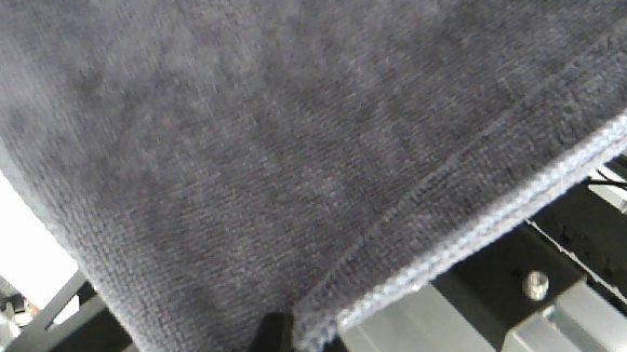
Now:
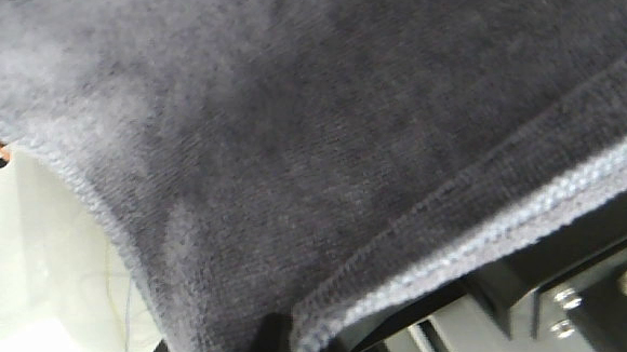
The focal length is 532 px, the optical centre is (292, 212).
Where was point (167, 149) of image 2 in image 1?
[65, 41]
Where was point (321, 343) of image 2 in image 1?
on the gripper
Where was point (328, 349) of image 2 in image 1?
on the gripper
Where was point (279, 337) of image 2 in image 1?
on the gripper
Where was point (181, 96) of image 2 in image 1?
out of view
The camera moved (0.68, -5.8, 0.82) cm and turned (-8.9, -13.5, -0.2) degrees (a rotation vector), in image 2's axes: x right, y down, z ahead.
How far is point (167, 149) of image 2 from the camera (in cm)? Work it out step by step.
Match in image 1: (65, 41)
Lens distortion: small
With the camera's turn undone = (65, 41) rotated by (8.9, 13.5, 0.2) degrees = (194, -41)
Shift in y = -41 − 149 = -190 px
Pixels from centre = -41 − 212 = -253 px
Depth = (focal length × move down − pixels from centre × move ahead) ÷ shift = (532 × (-5.8) − (-253) × 0.82) ÷ (-190) = (-3085.6 − (-207.46)) ÷ (-190) = -2878.14 ÷ (-190) = 15.1 cm
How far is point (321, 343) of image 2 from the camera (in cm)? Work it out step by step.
Match in image 1: it moves with the camera, so can't triangulate
Estimated depth ≈ 10.0 cm
